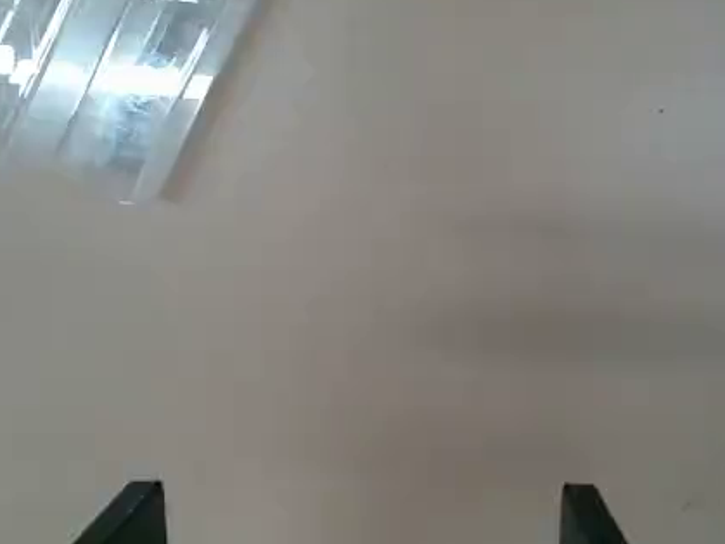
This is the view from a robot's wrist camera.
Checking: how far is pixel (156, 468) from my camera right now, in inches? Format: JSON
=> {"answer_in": 25.9}
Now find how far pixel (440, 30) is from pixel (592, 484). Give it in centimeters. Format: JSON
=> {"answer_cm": 46.0}
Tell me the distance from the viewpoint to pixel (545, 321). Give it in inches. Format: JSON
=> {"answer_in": 24.8}
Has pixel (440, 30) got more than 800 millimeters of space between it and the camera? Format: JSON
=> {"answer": false}
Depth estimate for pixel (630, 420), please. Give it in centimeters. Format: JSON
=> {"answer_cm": 64.6}
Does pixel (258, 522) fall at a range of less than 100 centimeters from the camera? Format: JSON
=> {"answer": true}
